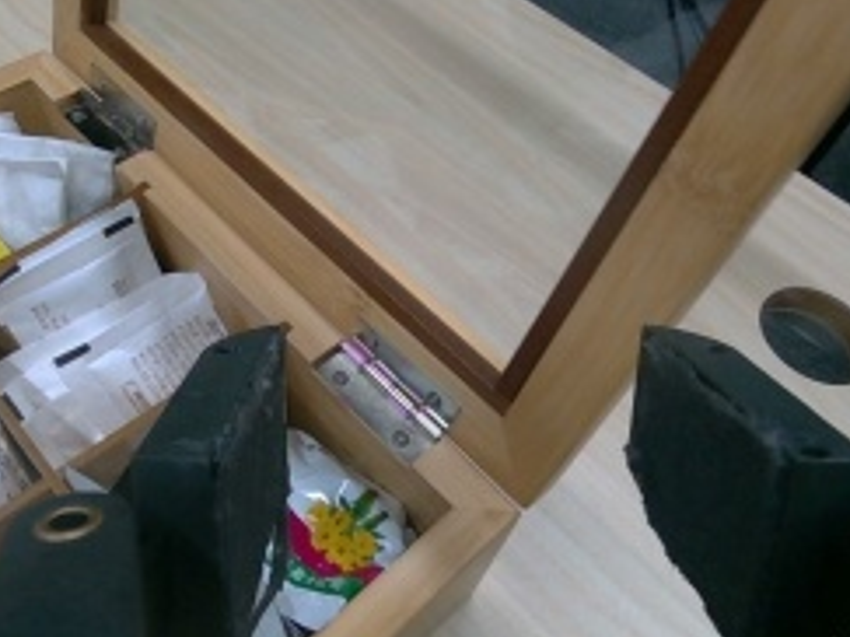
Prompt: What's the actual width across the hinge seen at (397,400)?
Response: around 0.7 inches

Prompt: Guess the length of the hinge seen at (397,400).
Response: around 1.5 inches

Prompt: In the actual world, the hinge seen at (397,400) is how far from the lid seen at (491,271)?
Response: around 1.7 inches

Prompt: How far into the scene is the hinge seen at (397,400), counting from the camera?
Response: around 7.9 inches

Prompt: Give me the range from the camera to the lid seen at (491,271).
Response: around 7.3 inches

